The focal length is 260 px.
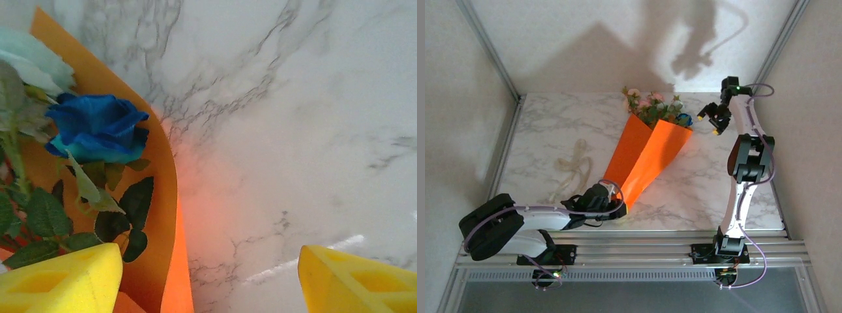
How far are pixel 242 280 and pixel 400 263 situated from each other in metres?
0.121

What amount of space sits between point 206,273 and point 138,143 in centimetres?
14.4

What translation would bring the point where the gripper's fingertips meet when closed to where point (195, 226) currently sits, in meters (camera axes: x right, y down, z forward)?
(-0.012, 0.024, 0.132)

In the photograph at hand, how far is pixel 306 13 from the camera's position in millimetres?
144

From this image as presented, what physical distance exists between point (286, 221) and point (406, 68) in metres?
0.122

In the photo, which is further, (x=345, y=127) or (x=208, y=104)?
(x=208, y=104)

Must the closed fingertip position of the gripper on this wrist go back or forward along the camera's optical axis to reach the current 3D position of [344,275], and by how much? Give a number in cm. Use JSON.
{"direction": "back", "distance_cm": 2.5}

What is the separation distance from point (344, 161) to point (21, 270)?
6.75 inches

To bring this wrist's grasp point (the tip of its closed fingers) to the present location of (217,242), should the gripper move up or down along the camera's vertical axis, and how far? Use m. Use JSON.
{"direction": "down", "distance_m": 0.038}

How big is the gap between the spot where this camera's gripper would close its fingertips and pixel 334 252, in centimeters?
4.2

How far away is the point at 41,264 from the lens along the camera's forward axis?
0.240ft

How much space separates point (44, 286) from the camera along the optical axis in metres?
0.072

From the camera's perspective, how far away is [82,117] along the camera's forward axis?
0.503 feet

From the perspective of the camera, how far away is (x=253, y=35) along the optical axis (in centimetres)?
15.7

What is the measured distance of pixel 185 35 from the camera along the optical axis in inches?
6.72

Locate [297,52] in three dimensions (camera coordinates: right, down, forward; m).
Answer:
(0.054, -0.063, 0.152)

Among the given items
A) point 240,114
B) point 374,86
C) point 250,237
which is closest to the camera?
point 374,86

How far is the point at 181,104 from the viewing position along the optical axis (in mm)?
189

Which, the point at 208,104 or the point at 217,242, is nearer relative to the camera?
the point at 208,104

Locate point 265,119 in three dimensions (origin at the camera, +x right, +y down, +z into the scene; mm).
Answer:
(39, -26, 173)

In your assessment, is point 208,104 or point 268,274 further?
point 268,274

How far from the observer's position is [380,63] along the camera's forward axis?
14.1 centimetres

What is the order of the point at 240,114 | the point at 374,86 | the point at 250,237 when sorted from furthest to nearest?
the point at 250,237
the point at 240,114
the point at 374,86

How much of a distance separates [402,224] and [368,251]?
0.030m

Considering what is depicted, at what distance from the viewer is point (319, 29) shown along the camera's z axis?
14.5cm

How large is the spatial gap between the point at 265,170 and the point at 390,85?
3.53 inches

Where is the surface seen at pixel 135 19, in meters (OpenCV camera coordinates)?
(-0.051, -0.097, 0.178)
